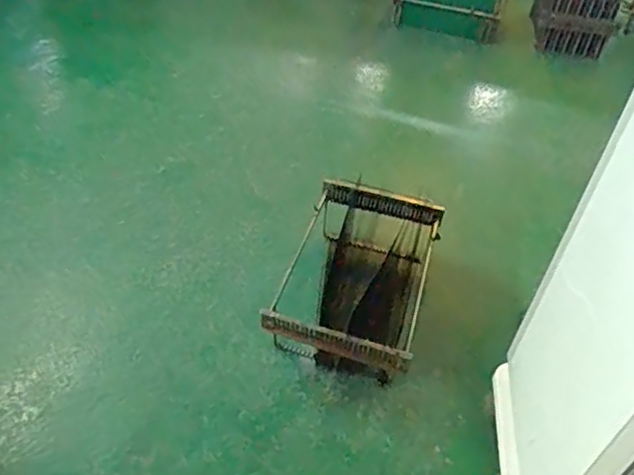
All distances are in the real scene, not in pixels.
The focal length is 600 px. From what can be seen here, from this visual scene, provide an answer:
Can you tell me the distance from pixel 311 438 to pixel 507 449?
0.529 m

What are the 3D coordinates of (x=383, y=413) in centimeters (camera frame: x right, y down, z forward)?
(19.9, 52.6, 178.4)

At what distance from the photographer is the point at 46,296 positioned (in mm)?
1993

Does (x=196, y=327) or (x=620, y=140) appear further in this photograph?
(x=196, y=327)

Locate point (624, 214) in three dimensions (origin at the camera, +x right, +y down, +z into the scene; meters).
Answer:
(0.624, -0.048, 1.233)

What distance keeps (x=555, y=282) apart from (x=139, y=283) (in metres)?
1.348

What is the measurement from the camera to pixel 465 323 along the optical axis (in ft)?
6.429

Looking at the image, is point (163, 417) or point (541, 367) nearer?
point (541, 367)

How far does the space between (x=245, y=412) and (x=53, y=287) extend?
2.745 feet

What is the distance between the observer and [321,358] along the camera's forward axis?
1.857m

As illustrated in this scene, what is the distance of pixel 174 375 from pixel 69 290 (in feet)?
1.724

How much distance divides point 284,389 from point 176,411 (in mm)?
320

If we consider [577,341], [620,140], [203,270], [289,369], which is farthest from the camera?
[203,270]

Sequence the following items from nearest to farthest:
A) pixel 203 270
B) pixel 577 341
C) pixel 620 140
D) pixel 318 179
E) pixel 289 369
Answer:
pixel 620 140 → pixel 577 341 → pixel 289 369 → pixel 203 270 → pixel 318 179

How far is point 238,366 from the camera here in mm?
1844

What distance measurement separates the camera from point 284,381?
179.7 centimetres

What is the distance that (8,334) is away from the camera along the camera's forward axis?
6.069 feet

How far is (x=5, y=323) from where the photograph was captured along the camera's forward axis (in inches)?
74.24

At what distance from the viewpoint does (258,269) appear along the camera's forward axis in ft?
7.027

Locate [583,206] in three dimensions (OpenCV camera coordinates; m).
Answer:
(0.587, -0.069, 1.335)

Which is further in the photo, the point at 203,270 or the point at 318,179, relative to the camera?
the point at 318,179

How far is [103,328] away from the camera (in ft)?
6.281

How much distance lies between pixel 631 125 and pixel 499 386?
89.5 centimetres
